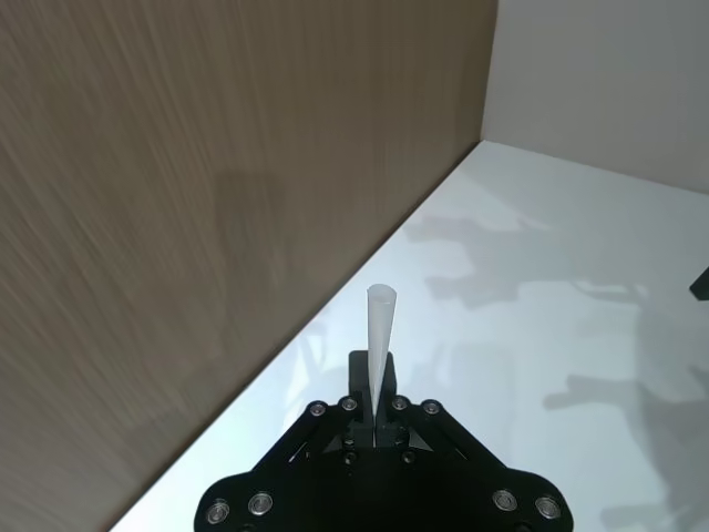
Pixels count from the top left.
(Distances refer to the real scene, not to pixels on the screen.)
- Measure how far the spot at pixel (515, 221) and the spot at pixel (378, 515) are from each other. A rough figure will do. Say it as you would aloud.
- Fifty-two centimetres
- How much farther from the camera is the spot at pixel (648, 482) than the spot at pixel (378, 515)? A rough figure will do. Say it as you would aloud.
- Twenty-three centimetres
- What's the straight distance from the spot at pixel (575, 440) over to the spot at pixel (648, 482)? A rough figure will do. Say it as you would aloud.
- Five centimetres
